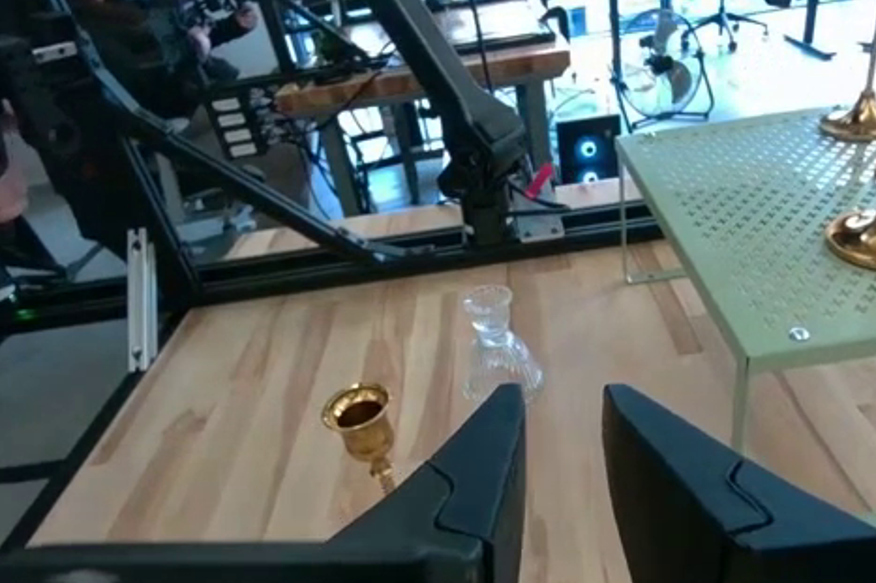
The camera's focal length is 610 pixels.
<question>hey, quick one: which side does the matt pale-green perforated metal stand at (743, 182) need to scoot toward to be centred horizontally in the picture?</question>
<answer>left</answer>
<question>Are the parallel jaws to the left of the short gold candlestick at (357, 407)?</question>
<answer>Nope</answer>
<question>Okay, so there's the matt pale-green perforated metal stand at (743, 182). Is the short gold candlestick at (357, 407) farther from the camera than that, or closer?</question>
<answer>closer</answer>
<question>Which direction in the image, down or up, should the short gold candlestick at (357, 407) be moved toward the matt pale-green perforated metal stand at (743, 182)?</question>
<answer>up</answer>
